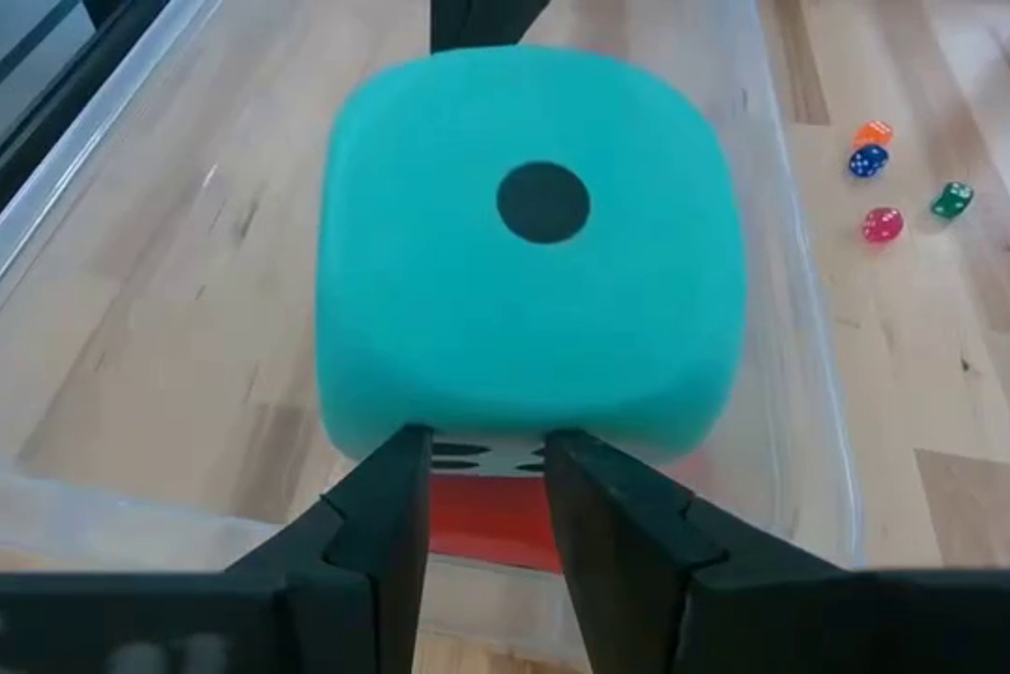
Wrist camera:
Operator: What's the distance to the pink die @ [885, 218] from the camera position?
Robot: 33.7 cm
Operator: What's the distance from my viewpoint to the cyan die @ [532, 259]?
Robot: 10.9 cm
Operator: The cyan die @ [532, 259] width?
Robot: 7.9 cm
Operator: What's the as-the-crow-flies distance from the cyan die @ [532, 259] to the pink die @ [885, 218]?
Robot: 33.2 cm
